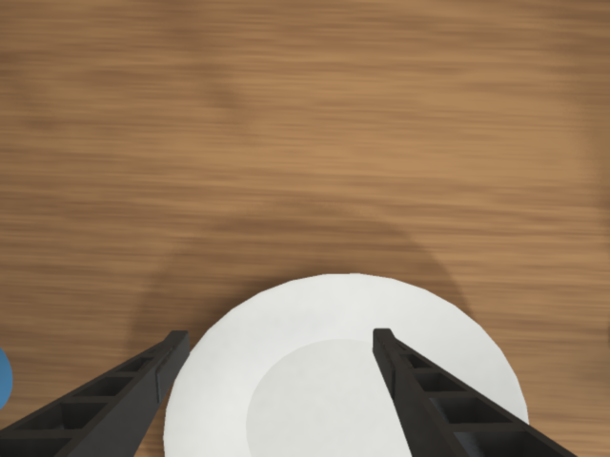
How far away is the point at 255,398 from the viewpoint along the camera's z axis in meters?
0.232

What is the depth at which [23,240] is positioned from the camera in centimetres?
22.6

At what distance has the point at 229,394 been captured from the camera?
227mm

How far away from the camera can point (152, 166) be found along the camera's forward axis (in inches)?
8.57

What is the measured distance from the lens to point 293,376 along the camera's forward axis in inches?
9.03

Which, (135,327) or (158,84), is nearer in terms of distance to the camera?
(158,84)

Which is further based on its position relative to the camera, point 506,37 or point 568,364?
point 568,364

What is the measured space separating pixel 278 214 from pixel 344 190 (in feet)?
0.147

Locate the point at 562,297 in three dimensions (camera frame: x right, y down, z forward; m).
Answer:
(0.168, 0.045, 0.222)

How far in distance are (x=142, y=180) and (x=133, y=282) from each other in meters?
0.068

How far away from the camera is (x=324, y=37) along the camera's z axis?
8.08 inches

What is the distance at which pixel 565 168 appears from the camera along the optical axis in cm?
21.1

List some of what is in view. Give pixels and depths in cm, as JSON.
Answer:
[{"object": "plate", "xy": [321, 370], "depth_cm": 22.8}]

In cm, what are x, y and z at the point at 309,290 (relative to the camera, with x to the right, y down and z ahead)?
(0.3, 3.8, 20.5)

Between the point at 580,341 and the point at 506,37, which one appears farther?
the point at 580,341

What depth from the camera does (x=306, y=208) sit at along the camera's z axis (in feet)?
0.717

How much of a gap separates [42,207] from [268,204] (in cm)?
14.9

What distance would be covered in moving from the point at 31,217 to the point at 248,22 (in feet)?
0.616
